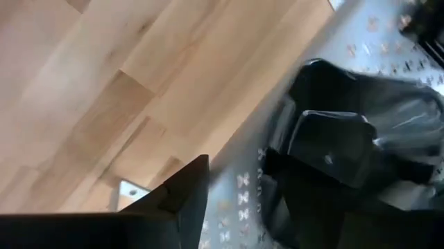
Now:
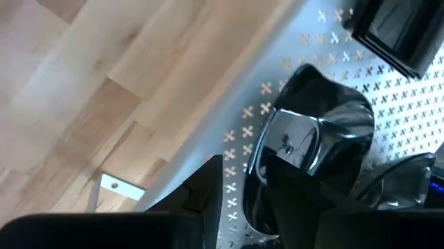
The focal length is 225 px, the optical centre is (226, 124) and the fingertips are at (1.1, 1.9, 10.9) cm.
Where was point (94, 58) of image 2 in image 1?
[105, 50]
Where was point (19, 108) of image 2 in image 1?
[29, 102]
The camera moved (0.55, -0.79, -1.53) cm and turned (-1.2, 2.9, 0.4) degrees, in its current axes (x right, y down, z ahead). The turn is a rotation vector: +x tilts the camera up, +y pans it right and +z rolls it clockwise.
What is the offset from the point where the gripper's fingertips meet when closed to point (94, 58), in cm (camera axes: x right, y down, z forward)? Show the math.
In image 1: (105, 50)
Lens distortion: small
Without the rotation = (105, 50) rotated by (1.2, -2.9, -0.4) degrees = (88, 43)
Parallax in y = 43 - 58 = -15 px
Pixels from centre = 43 - 124 = -81 px
Depth = (focal length * move down - pixels from centre * move ahead) / parallax = (225 * (-0.79) - (-81) * (-1.53)) / (-15) = (-177.75 - 123.93) / (-15) = -301.68 / (-15) = 20.1 cm
Right of the camera: about -12.0 cm
Down from the camera: about -6.0 cm
Offset = (right, down, depth) - fingertips = (-12.0, -6.0, 20.1) - (1.1, 1.9, 10.9) = (-13.1, -7.9, 9.2) cm
If I closed now, would that point be between the fingertips? no
